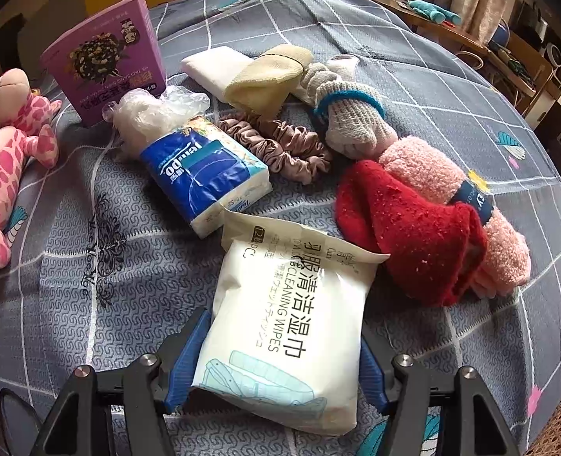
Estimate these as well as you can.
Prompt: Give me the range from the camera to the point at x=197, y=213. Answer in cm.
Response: 11.6 cm

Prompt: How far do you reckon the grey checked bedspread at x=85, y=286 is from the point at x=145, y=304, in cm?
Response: 5.1 cm

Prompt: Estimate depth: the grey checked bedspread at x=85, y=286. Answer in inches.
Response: 4.5 in

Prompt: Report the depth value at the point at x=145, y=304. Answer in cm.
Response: 11.3 cm

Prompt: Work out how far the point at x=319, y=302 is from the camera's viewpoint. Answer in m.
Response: 0.096 m

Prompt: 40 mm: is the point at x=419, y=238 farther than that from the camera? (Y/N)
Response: Y

